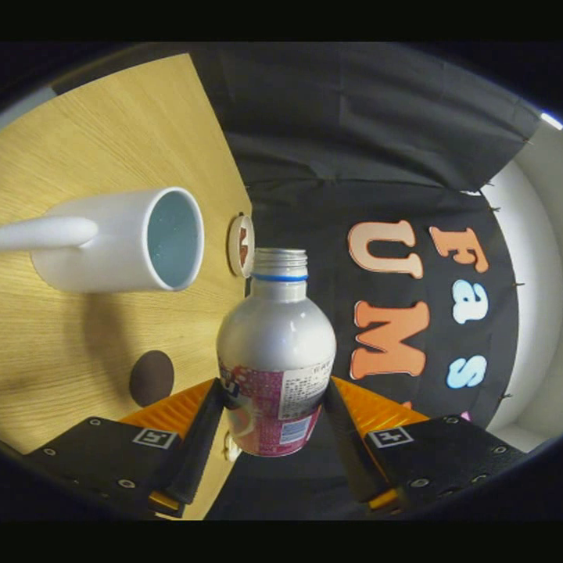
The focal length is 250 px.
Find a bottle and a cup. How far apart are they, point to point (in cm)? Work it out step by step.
Bottle: pixel (276, 344), depth ≈ 10.5 cm
Cup: pixel (127, 240), depth ≈ 8.6 cm
Gap in the image plane ≈ 7.6 cm
Depth gap = 10.5 - 8.6 = 1.9 cm
Straight-line distance = √(gap in the image plane² + depth gap²) = √(7.6² + 1.9²) = 7.8 cm
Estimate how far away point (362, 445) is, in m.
0.07
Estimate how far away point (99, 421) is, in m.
0.07
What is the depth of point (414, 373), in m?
0.58
